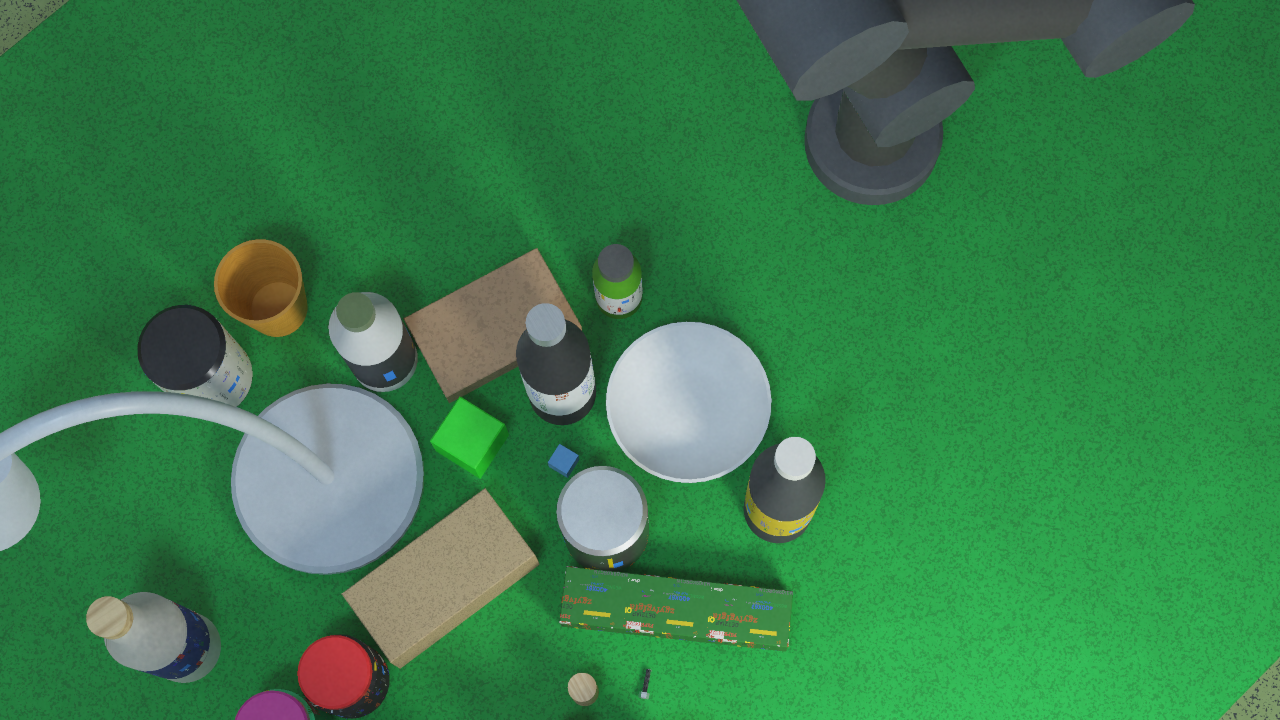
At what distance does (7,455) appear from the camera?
3.942 feet

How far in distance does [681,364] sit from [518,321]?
0.149 meters

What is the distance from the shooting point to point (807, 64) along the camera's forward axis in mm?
1263

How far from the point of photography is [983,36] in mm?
1341

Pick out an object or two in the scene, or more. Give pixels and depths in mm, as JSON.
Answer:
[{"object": "bottle", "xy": [373, 341], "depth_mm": 1518}, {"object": "cube", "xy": [563, 460], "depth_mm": 1601}]

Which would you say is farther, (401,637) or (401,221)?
(401,221)

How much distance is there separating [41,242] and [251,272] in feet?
0.687

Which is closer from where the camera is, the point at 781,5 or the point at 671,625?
the point at 781,5

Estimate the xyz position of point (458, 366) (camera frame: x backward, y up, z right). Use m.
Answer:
(-1.619, -0.006, -0.159)

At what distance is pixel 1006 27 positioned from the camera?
1340mm

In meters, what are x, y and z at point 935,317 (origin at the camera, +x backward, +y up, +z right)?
(-1.647, 0.038, 0.263)

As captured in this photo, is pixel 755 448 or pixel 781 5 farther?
pixel 755 448

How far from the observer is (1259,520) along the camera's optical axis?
62.90 inches

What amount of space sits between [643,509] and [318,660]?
11.32 inches

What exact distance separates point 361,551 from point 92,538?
239 millimetres

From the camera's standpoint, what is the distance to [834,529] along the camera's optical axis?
1602mm

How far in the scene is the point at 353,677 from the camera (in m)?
1.480

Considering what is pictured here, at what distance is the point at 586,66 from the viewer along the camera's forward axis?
1713mm
